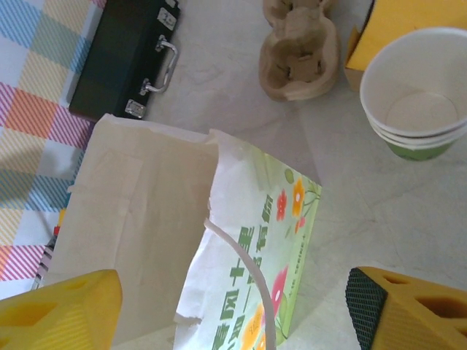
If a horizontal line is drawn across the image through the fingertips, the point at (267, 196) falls above it.
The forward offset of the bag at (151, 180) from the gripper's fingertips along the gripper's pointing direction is 129 millimetres.
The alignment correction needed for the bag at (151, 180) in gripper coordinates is 63 millimetres to the left and 28 millimetres down.
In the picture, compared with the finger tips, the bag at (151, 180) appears higher.
